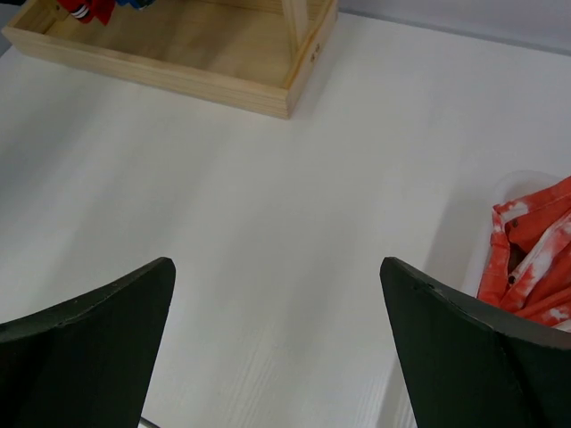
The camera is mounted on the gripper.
Input: What is the depth value of pixel (38, 87)?
Output: Pixel (38, 87) sits about 63.7 cm away.
Input: I need to know which of pixel (323, 87) and pixel (374, 379) is farther from the camera.
Output: I'd go with pixel (323, 87).
Input: Next, the distance between pixel (374, 379) and pixel (323, 87).
Output: About 42.9 cm.
Input: What depth does the camera see pixel (535, 214) at?
Output: About 29.9 cm.
Input: Answer this for the image: pixel (300, 333) closer to the camera than pixel (500, 161)? Answer yes or no.
Output: yes
Input: Could you estimate how far pixel (296, 165) is from the camera?
Output: The depth is 50.7 cm.
